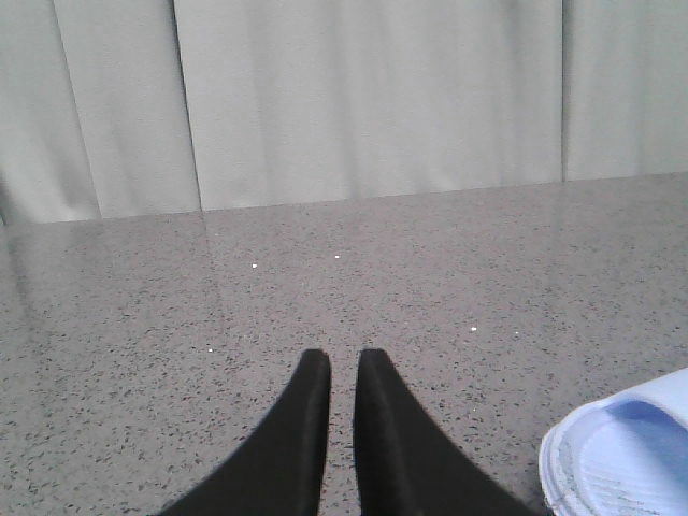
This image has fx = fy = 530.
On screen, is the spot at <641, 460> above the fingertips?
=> No
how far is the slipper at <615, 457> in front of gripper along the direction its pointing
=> 61 millimeters
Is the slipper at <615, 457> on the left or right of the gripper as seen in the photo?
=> Right
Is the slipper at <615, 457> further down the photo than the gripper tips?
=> Yes
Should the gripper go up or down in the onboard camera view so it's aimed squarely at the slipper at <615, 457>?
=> Down
